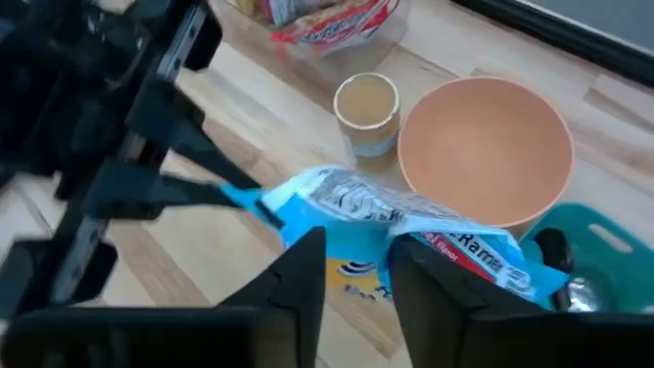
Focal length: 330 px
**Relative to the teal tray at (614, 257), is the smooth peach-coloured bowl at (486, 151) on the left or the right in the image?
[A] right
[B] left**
B

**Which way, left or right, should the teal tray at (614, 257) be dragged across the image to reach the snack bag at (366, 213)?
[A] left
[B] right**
A

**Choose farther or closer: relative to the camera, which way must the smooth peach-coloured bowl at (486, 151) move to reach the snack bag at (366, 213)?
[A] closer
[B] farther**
A

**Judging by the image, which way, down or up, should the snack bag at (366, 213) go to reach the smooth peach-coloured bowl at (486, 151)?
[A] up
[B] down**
A

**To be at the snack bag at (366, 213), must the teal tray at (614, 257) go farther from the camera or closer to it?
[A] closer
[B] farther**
A

